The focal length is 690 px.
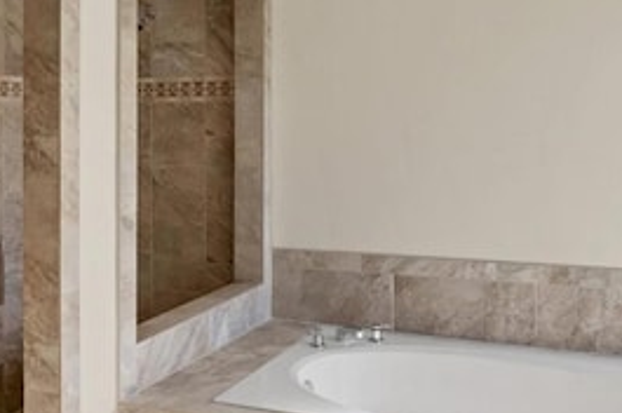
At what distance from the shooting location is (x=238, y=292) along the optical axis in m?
3.28

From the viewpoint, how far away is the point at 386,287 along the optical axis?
3.22 metres

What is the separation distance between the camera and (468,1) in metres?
2.89

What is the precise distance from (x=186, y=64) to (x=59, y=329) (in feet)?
6.06

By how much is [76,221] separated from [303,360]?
111 cm

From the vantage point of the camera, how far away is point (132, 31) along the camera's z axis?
7.91 feet

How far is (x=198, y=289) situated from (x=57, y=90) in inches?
72.6

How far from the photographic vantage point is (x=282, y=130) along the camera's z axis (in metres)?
3.35

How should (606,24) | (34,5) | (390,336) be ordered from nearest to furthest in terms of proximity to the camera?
(34,5), (606,24), (390,336)

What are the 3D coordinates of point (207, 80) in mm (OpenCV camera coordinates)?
(-538, -677, 3675)

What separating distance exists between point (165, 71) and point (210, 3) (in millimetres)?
459

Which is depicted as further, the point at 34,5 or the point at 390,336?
the point at 390,336

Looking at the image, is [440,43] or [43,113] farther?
[440,43]

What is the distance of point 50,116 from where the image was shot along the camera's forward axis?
86.0 inches

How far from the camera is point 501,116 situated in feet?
9.51

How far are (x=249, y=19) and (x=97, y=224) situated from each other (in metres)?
1.36

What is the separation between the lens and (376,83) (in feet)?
10.2

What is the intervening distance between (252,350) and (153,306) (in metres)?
1.10

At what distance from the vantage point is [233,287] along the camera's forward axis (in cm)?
335

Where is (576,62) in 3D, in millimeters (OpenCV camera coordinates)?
(1099, -599, 2743)

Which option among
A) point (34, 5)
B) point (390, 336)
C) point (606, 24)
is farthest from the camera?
point (390, 336)

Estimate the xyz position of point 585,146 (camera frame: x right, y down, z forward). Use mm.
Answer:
(1137, -251, 2776)
